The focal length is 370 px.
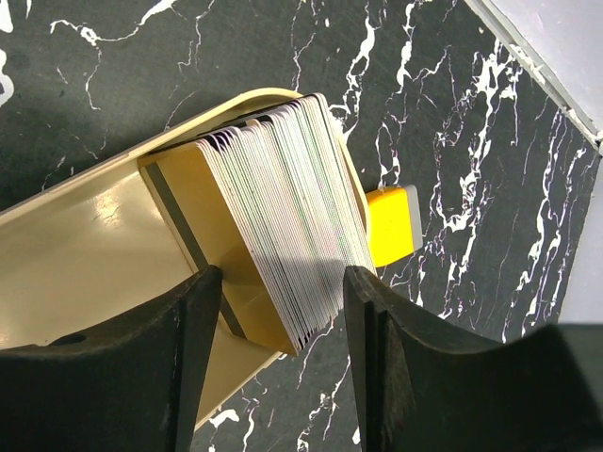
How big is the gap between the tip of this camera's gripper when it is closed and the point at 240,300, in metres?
0.021

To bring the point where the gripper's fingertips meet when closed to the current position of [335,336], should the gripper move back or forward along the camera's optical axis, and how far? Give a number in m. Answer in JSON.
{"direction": "forward", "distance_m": 0.087}

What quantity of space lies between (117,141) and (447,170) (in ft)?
0.736

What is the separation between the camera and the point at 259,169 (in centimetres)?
12.9

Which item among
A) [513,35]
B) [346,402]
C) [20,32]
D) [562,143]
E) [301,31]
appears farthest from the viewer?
[562,143]

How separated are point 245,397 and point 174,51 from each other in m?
0.179

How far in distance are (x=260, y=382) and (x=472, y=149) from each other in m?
0.235

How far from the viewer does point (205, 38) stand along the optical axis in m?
0.168

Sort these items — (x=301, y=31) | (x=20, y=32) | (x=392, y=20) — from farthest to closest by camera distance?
(x=392, y=20) → (x=301, y=31) → (x=20, y=32)

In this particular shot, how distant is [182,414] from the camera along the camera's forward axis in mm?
92

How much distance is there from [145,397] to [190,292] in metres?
0.041

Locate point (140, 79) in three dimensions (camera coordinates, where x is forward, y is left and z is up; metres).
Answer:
(0.155, 0.068, 0.063)

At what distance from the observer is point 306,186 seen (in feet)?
0.463

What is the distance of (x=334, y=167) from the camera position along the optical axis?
0.149 meters

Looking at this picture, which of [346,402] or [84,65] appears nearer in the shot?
[84,65]

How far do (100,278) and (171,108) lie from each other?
0.079m

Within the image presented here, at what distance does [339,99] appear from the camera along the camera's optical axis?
0.215 metres

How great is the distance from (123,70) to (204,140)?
0.067 metres

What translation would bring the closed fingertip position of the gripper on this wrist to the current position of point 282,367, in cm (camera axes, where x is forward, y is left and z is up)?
(6.7, 0.4, -6.4)

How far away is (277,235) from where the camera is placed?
135 millimetres

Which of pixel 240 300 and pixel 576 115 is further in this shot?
pixel 576 115

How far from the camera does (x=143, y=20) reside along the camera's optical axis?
0.503ft

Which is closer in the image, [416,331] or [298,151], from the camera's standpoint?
[416,331]

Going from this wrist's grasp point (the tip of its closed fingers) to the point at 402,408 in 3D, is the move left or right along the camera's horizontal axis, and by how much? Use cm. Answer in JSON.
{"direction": "right", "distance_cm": 2.8}

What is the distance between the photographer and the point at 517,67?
314 mm

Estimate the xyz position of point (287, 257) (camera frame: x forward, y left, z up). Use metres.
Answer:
(0.138, 0.005, -0.010)

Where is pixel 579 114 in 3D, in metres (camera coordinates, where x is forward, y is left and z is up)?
(0.391, -0.297, 0.123)
